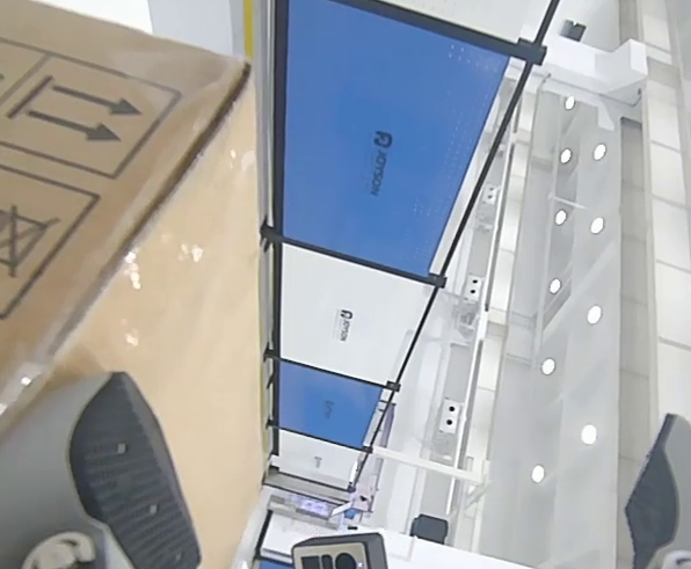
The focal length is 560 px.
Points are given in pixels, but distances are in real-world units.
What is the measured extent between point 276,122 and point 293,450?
3328mm

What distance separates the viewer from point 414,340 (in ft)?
12.262

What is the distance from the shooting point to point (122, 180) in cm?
12.3

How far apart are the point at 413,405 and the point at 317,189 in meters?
4.181

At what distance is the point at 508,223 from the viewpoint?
25.917 ft

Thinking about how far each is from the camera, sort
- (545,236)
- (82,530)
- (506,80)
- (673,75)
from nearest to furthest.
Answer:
1. (82,530)
2. (506,80)
3. (673,75)
4. (545,236)

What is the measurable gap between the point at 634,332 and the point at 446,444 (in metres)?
2.487

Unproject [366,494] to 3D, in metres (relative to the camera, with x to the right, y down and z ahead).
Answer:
(0.247, 2.429, 6.175)

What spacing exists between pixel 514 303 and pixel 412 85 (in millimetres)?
5445

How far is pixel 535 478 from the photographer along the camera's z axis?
6318 mm

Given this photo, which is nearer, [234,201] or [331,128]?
[234,201]

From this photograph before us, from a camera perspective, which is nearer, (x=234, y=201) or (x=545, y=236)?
(x=234, y=201)

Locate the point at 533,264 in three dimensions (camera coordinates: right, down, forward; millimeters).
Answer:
(2615, -277, 7735)

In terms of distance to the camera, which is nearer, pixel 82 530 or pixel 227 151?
pixel 82 530

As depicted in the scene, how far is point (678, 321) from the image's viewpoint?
5312 mm

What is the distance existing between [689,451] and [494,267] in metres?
7.805

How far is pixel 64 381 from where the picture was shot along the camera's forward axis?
4.06 inches

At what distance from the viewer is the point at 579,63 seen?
6.509m

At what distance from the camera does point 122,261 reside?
115 mm

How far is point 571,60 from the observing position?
6518 mm

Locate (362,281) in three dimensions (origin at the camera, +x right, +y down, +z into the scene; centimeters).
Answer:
(10.9, -1.7, 348.5)

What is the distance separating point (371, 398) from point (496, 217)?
4338mm

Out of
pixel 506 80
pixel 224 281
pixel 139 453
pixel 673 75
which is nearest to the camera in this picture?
pixel 139 453
